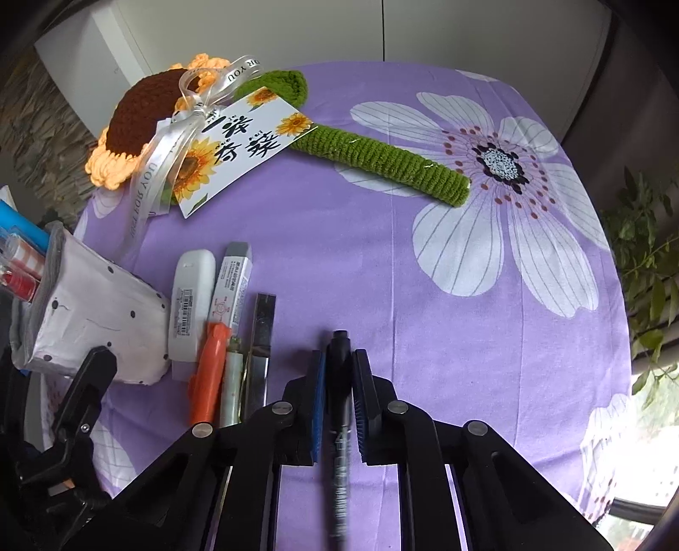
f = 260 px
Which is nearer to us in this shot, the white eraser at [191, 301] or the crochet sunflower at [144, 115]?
The white eraser is the nearer one.
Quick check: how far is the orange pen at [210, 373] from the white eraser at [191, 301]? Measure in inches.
1.7 in or so.
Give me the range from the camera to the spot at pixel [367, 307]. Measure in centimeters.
Somewhere near 13.7 cm.
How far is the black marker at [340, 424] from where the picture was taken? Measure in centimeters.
About 11.2 cm.
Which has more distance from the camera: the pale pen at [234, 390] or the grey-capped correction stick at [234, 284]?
The more distant is the grey-capped correction stick.
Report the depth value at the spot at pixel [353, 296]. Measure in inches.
5.5 in, roughly.
